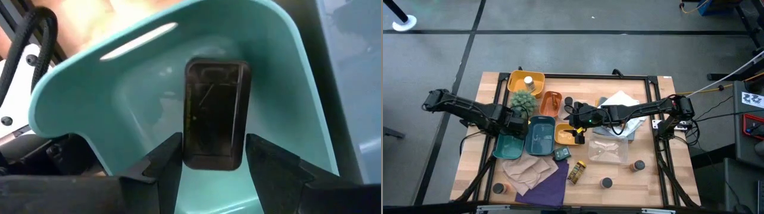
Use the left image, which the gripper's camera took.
Q1. Does the dark jar seen at (x=214, y=113) have a width larger than 1 centimetre? Yes or no?
A1. yes

Q2. So how long's the dark jar seen at (x=214, y=113) (centimeters)?
A2. 5.6

